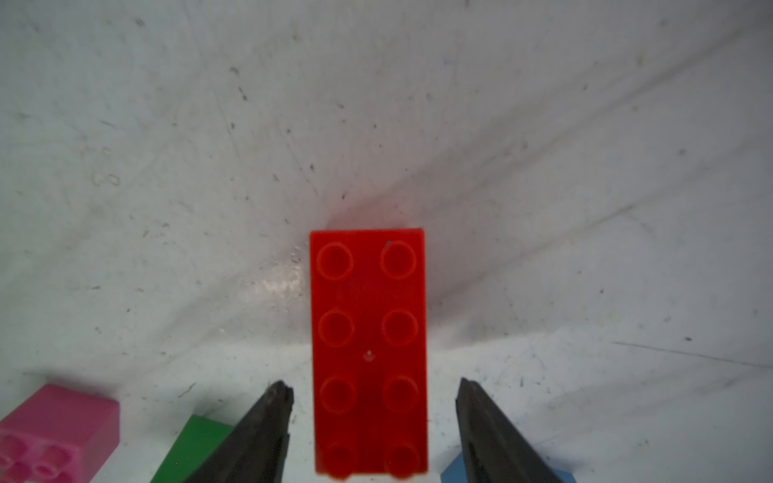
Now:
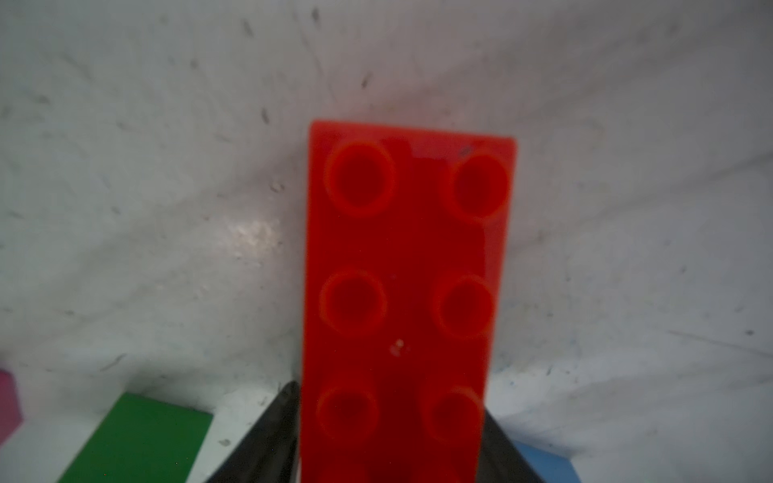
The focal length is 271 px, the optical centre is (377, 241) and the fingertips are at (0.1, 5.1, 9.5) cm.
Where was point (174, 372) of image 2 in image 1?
[228, 396]
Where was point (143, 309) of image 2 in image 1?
[210, 347]
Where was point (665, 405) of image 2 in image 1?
[643, 413]
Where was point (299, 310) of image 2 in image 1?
[310, 337]
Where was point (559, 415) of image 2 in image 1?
[545, 426]
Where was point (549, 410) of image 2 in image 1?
[534, 421]
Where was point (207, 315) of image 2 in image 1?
[252, 349]
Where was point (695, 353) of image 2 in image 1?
[649, 360]
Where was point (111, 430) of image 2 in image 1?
[181, 447]
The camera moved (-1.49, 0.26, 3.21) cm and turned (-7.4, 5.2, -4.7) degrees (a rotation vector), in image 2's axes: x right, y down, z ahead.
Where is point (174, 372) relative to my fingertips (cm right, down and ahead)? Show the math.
Same point in image 1: (228, 396)
Lens distortion: small, but non-square pixels can throw off triangulation
Estimated depth ≈ 9.0 cm
Right of the camera ≈ -6.7 cm
Down from the camera ≈ 4.1 cm
Offset = (right, down, depth) - fingertips = (-6.7, 4.1, 9.0) - (0.1, 5.1, 9.5) = (-6.8, -1.0, -0.5) cm
Would the fingertips close on that exact spot? no
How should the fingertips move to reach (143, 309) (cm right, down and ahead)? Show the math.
Same point in image 1: (210, 347)
Lens distortion: small
Corrected for the turn = (210, 347) rotated by (7.4, -5.2, 4.7) degrees = (174, 299)
Parallax in x = 174 - 143 = 31 px
Pixels from centre = 174 - 377 = -203 px
Depth = (focal length · move right - pixels from centre · move ahead) / parallax = (271 · (-1.49) - (-203) · 3.21) / 31 = (-403.79 - (-651.63)) / 31 = 247.84 / 31 = 8.0 cm
Right of the camera = (x - centre x) · depth / focal length = (143 - 377) · 8.0 / 271 = -6.9 cm
Down from the camera = (y - centre y) · depth / focal length = (309 - 241) · 8.0 / 271 = 2.0 cm
Offset = (right, down, depth) - fingertips = (-6.9, 2.0, 8.0) - (0.1, 5.1, 9.5) = (-7.0, -3.1, -1.5) cm
Would the fingertips close on that exact spot? no
